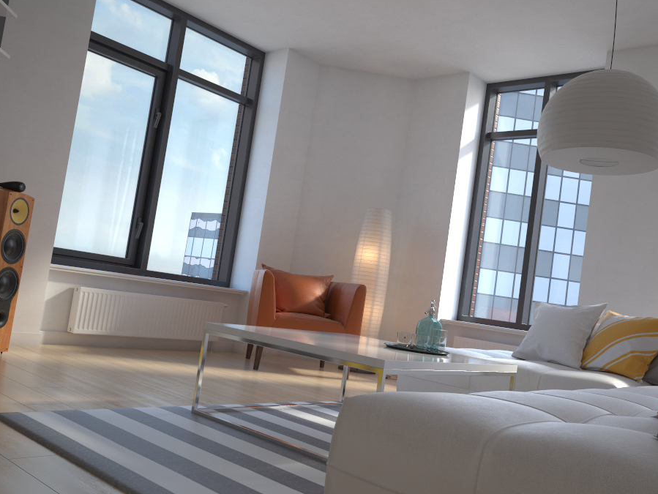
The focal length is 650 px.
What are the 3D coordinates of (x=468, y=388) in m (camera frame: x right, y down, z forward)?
(0.81, 0.82, 3.76)

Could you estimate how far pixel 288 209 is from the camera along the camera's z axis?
255 inches

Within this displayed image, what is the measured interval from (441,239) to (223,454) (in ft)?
13.6

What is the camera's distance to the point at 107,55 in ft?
17.8

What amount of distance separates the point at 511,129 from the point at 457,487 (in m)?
5.53

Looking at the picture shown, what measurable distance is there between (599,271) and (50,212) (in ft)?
13.9

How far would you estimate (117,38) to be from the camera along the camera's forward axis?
18.2 feet

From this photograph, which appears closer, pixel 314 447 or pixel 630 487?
pixel 630 487

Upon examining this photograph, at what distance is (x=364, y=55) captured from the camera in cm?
628

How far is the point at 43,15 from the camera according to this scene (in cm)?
462

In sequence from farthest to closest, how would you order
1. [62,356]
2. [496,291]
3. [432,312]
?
[496,291] > [62,356] > [432,312]

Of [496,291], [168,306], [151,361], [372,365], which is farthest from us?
[496,291]

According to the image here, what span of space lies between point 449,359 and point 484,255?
12.0 feet

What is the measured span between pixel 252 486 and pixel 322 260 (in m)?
4.52

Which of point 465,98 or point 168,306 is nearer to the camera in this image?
point 168,306

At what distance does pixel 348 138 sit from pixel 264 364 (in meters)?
2.48

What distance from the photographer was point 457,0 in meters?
4.91

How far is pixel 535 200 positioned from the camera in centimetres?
599

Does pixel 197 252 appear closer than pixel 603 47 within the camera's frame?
No

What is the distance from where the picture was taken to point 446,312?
20.4 ft

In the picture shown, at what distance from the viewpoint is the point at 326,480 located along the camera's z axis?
5.24ft

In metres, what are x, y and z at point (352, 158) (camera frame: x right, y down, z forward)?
(0.24, -0.90, 6.63)

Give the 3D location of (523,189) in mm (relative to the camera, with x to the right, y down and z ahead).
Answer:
(1871, -548, 6222)
